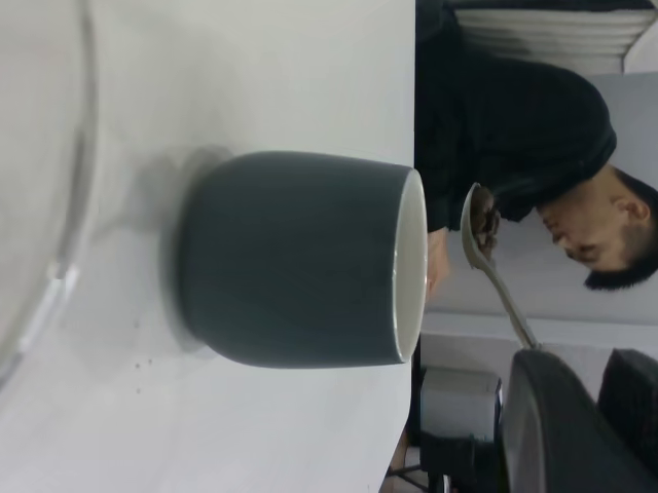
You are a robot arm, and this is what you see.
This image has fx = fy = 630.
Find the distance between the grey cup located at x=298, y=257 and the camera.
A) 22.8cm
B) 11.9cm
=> A
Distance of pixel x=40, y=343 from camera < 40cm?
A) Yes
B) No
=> A
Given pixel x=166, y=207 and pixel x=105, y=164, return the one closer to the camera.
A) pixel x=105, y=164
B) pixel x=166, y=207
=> A
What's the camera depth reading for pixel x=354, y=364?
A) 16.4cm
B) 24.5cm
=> B
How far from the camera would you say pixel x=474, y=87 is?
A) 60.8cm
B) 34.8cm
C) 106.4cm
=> C
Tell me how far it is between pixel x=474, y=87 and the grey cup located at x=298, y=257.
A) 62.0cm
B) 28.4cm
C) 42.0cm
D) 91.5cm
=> D
